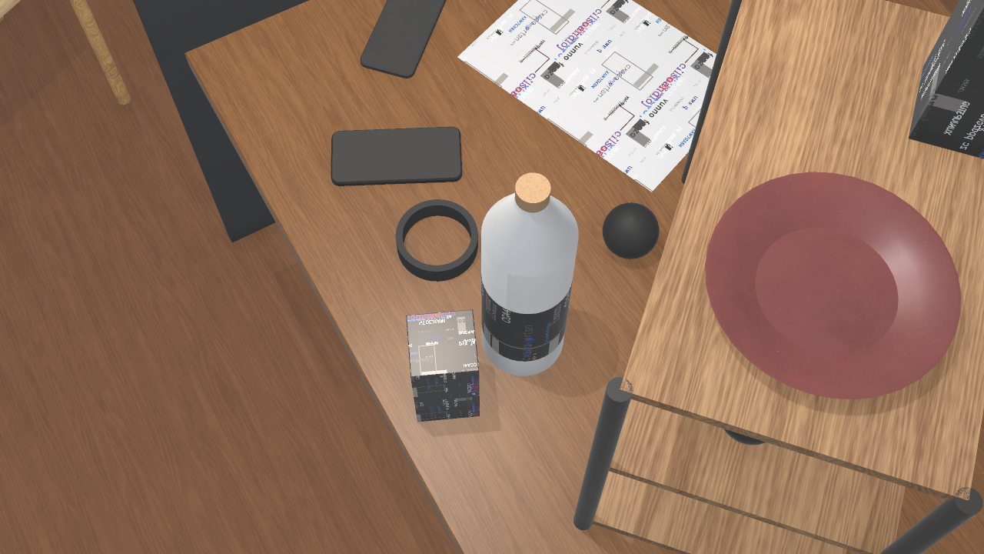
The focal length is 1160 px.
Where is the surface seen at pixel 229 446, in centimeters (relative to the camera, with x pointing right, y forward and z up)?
(-48.0, 213.1, -31.0)

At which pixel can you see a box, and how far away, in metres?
(443, 365), 1.108 metres

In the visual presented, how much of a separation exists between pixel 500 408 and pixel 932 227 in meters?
0.490

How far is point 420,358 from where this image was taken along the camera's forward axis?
1111 mm

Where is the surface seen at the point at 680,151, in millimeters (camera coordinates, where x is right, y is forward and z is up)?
(221, 1366, 147)

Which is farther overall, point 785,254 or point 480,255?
point 480,255

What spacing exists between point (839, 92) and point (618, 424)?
13.29 inches

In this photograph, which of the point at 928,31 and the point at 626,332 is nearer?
the point at 928,31

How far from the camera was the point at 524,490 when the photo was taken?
1181mm

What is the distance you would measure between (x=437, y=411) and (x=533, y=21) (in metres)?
0.537

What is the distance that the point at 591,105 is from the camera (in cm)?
139.5

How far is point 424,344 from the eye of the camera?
1.118 meters

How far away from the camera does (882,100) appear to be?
0.966 m

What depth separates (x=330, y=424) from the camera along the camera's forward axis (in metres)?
2.151

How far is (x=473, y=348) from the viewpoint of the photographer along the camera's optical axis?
1116 mm

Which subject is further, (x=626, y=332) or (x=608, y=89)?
(x=608, y=89)

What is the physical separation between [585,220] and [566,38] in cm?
26.0

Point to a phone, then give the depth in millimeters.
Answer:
[396,156], 1352 millimeters

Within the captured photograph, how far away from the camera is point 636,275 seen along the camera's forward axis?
4.240 feet
